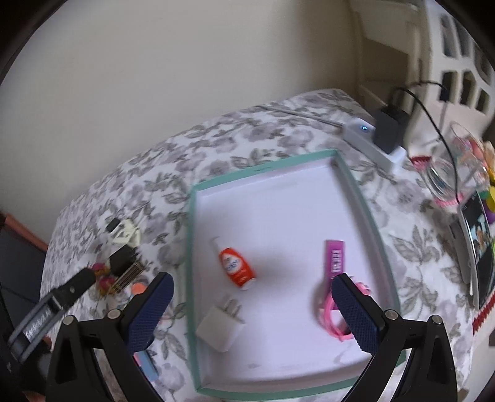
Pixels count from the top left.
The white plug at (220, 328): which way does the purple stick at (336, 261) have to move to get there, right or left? left
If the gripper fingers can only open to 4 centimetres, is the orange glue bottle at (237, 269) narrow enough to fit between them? yes
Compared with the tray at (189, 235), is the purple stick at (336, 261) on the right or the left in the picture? right
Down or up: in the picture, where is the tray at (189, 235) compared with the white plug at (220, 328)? up
